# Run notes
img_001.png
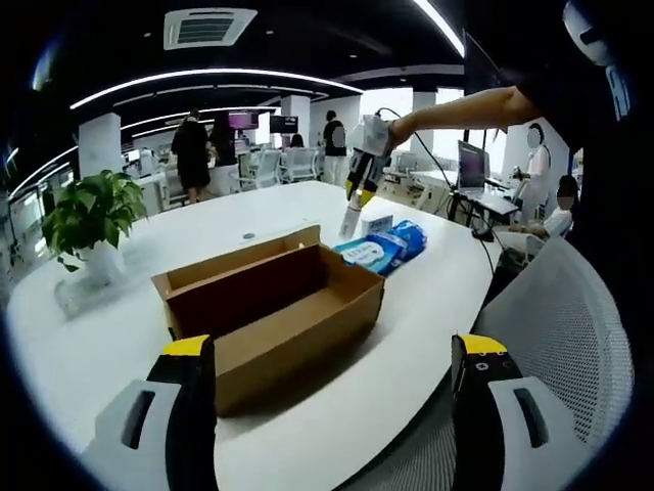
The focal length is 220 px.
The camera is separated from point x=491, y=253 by 57.7 cm.
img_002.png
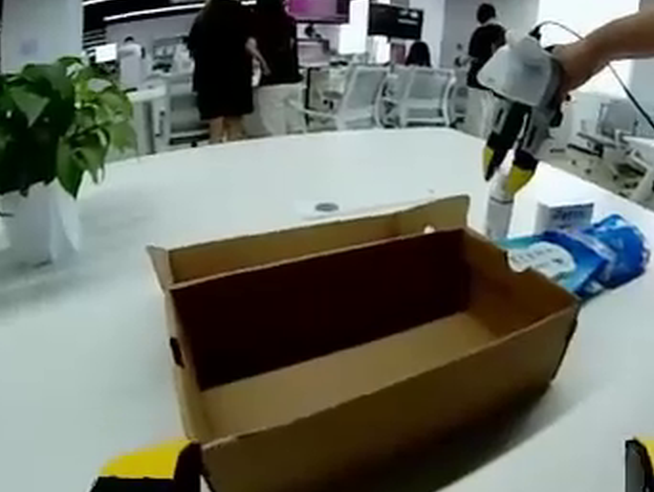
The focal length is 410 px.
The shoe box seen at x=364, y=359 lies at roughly 35.2 cm from the camera.
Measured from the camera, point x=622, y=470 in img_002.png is 21.2 cm away.
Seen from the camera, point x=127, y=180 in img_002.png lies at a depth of 86.6 cm.
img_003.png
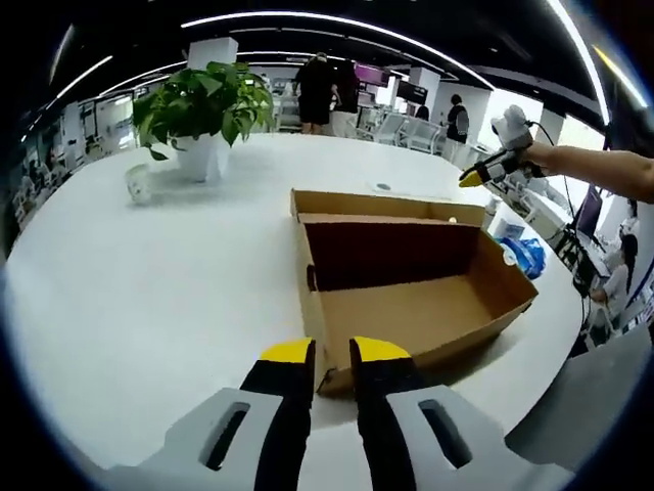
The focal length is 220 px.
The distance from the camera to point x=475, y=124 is 416.1 cm.
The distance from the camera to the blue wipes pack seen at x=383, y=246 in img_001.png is 51.7 cm.
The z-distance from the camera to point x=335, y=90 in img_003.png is 224.8 cm.
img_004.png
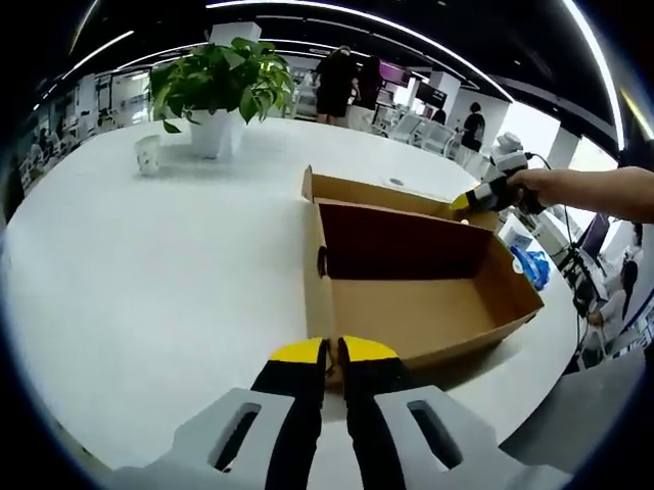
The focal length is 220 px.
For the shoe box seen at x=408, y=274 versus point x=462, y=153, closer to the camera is the shoe box seen at x=408, y=274.
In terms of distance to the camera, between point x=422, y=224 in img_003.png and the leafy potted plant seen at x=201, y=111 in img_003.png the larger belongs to the leafy potted plant seen at x=201, y=111 in img_003.png.
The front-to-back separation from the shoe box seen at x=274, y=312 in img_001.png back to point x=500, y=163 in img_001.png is 290.9 cm.
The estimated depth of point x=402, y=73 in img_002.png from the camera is 304.6 cm.
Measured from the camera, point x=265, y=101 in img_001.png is 597.0 cm away.
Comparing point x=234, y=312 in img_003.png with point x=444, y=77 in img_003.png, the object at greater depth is point x=444, y=77 in img_003.png.
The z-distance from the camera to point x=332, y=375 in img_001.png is 25.5 cm.
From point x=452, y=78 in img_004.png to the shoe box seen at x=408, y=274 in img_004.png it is 723.9 cm.
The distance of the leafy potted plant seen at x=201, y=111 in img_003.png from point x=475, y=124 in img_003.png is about 622.4 cm.
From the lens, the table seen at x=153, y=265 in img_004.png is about 20.1 cm away.
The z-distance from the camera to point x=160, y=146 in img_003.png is 66.8 cm.
